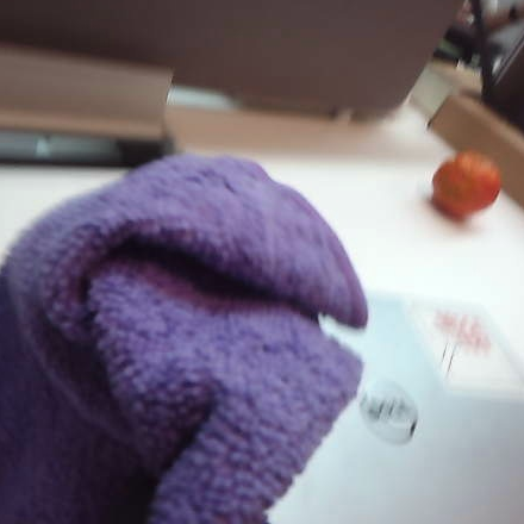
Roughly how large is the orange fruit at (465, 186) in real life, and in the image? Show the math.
Actual size ≈ 7.7 cm
Edges: (448, 159), (481, 211)
Apparent size = √((481 − 448)² + (211 − 159)²) = 62 px
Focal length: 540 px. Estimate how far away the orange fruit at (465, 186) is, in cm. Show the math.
Distance from the camera = focal length × actual size / apparent size = 540 × 7.7 / 62 = 67.1 cm
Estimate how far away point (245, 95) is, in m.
0.691
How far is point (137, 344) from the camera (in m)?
0.087
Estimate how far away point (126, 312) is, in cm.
8.9
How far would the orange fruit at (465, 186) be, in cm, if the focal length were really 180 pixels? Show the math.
Distance from the camera = focal length × actual size / apparent size = 180 × 7.7 / 62 = 22.4 cm
